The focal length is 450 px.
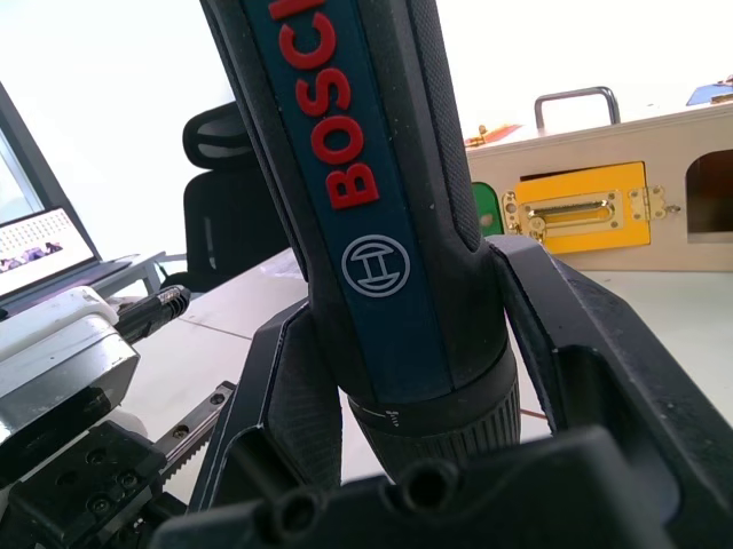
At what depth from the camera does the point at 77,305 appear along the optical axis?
11.0 cm

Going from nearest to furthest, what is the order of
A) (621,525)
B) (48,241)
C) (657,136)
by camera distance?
(621,525) → (657,136) → (48,241)

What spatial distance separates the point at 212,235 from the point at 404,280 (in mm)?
1114

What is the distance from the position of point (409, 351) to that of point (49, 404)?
0.286ft

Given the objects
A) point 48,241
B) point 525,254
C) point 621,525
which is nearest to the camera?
point 621,525

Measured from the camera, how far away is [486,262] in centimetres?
8.1

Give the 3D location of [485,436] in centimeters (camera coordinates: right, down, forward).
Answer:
(2.4, 3.4, 9.2)

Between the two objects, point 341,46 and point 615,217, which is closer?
point 341,46

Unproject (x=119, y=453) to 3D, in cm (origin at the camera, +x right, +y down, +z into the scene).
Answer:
(-7.6, 5.6, 13.7)

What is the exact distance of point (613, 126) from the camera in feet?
1.14

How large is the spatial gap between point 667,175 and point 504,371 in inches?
13.13

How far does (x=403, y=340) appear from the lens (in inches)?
3.18

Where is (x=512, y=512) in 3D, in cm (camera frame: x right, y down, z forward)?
(1.7, 2.8, 5.3)

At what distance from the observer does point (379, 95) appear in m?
0.07

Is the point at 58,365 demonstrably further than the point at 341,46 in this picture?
Yes

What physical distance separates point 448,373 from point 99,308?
3.40 inches

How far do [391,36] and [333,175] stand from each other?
0.02 m

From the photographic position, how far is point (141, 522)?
5.33 inches

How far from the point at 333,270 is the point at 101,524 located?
0.358 feet

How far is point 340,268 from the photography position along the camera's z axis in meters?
0.08

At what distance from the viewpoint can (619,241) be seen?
0.37m

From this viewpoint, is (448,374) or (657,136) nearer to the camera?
(448,374)

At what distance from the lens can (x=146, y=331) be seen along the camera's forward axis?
126 millimetres
